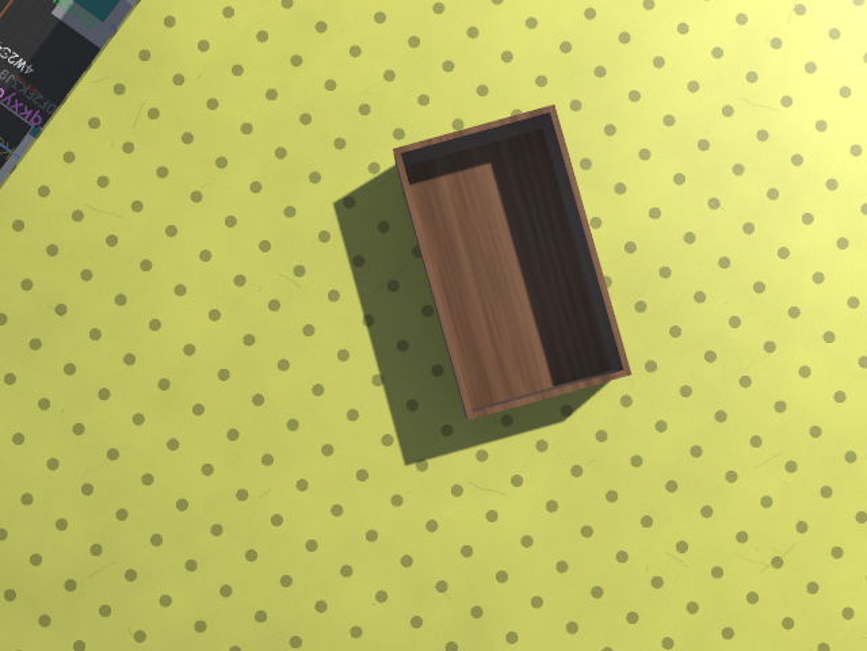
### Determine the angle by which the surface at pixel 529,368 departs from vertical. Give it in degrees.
90 deg.

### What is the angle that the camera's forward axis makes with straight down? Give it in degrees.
3 deg.

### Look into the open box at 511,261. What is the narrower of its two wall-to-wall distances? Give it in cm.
6 cm.

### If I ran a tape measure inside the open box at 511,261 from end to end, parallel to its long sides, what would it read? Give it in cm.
10 cm.

